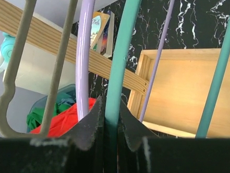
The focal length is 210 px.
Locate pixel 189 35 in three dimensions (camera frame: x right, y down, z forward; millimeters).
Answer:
(233, -160, 632)

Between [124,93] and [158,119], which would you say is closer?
[158,119]

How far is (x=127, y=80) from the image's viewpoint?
23.15 inches

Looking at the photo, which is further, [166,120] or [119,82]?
[166,120]

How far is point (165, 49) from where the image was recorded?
0.672 meters

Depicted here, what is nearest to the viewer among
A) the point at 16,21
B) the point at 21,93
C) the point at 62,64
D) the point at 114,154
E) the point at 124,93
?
the point at 114,154

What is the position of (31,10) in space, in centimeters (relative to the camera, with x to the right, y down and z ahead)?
(-10.1, -9.2, 24.1)

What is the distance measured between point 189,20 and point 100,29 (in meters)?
0.349

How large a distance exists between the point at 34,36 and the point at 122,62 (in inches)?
12.33

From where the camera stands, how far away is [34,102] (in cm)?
97.6

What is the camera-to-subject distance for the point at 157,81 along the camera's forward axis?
654 millimetres

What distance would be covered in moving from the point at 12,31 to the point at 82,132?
1.045 feet

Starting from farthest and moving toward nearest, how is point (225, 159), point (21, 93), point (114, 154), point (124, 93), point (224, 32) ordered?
point (21, 93)
point (124, 93)
point (224, 32)
point (114, 154)
point (225, 159)

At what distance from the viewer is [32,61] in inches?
29.44

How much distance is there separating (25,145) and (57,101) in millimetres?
886

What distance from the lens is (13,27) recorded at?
0.335m

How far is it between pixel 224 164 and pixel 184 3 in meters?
0.741

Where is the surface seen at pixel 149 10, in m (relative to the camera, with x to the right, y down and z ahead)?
(0.133, -0.288, 0.763)

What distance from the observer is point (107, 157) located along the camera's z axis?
10.0 cm

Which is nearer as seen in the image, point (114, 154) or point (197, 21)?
point (114, 154)

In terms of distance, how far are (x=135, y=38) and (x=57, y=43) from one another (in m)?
0.431

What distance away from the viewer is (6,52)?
0.748 metres

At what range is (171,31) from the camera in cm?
67.6
